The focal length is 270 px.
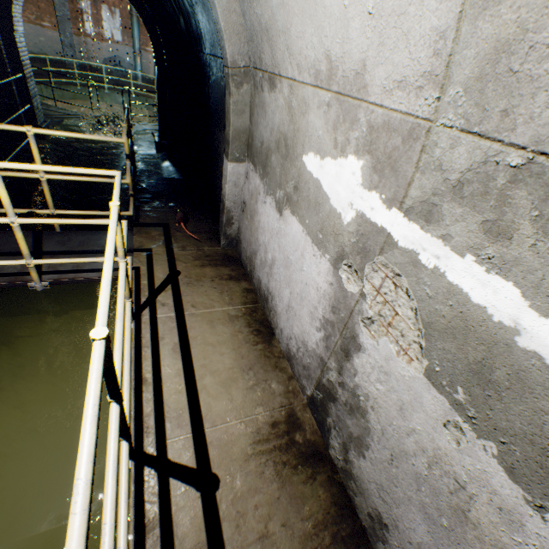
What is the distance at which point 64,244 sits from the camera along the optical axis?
3.49m

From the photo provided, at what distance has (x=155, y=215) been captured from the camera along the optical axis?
4484 millimetres

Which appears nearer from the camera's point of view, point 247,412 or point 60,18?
point 247,412

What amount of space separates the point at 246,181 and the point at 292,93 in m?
1.48

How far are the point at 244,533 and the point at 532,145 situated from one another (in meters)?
2.36

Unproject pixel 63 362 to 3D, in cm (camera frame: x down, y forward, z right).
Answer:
(105, 328, -252)

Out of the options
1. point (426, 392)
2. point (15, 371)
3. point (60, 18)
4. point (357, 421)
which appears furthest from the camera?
point (60, 18)

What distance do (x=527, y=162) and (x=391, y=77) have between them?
705mm

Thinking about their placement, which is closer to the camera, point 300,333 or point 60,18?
point 300,333

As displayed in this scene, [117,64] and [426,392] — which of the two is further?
[117,64]

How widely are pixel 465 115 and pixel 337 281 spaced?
1.14 m

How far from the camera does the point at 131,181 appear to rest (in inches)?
167

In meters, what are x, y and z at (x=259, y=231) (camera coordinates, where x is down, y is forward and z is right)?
(-0.51, 3.22, -0.18)

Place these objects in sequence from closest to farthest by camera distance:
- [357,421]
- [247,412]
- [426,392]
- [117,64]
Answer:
1. [426,392]
2. [357,421]
3. [247,412]
4. [117,64]

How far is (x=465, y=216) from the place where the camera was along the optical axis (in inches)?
41.3

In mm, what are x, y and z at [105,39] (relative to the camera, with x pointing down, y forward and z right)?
(-15051, 17609, -10868)

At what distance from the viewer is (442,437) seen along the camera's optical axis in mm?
1261

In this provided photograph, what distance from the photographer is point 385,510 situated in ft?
5.38

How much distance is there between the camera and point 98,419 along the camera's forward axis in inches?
36.6

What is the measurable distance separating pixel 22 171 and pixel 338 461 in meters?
6.62

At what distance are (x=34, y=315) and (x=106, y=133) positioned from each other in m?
9.66

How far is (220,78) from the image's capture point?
4.09m

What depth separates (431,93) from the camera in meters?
1.07
